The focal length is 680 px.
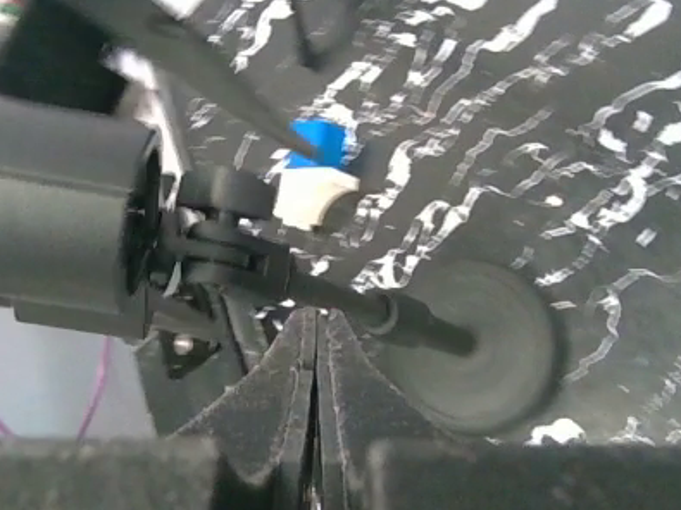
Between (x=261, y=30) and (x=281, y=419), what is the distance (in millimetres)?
593

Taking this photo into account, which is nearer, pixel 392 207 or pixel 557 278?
pixel 557 278

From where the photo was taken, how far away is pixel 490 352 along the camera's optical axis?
43.5 cm

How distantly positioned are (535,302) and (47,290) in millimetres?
299

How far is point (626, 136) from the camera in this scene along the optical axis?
0.40m

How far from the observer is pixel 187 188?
0.26 m

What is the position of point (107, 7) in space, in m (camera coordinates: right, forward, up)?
(-0.081, 0.229, 0.086)

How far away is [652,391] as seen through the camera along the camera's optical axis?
37.3 cm

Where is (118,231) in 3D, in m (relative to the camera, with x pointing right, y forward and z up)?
(-0.067, 0.201, 0.007)

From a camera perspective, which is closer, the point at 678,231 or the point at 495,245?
the point at 678,231

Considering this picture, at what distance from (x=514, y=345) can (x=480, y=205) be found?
0.10m

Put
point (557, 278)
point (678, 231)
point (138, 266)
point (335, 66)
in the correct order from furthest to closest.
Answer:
point (335, 66) > point (557, 278) > point (678, 231) > point (138, 266)

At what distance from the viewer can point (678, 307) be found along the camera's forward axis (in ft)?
1.22

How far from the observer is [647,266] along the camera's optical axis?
1.260 ft

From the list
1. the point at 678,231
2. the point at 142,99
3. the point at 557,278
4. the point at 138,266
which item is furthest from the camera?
the point at 557,278

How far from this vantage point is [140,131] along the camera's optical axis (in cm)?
21.2

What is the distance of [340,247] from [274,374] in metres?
0.42

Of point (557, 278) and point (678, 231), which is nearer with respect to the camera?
point (678, 231)

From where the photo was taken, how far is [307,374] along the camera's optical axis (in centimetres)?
10.4

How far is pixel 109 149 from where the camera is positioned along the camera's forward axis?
0.20 meters

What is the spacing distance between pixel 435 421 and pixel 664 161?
0.21 m

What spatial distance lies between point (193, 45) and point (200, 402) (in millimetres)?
410

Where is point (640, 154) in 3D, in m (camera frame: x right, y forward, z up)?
(0.175, 0.396, 0.059)
